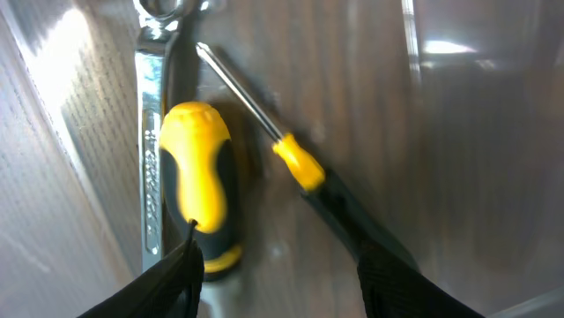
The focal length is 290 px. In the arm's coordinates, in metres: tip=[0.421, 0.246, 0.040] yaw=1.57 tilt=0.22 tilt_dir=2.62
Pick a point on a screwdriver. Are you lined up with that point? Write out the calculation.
Screwdriver: pixel (326, 193)
Spot straight below the gripper: (268, 203)
Error right in the image ≈ 0.027 m
Error up in the image ≈ 0.008 m
Image right, in the arm's axes = (cos(yaw), sin(yaw)) = (cos(1.57), sin(1.57)) = (0.001, 1.000)
Image up, in the arm's axes = (-sin(yaw), cos(yaw)) = (-1.000, 0.001)
Move = error right * image right + error up * image up = 0.027 * (0.001, 1.000) + 0.008 * (-1.000, 0.001) = (-0.008, 0.027) m
Goal = tip + move = (0.421, 0.246) + (-0.008, 0.027) = (0.413, 0.273) m
Distance to move = sqrt((-0.008)^2 + 0.027^2) = 0.028 m
Lined up (within 0.02 m)? 0.028 >= 0.02, so no
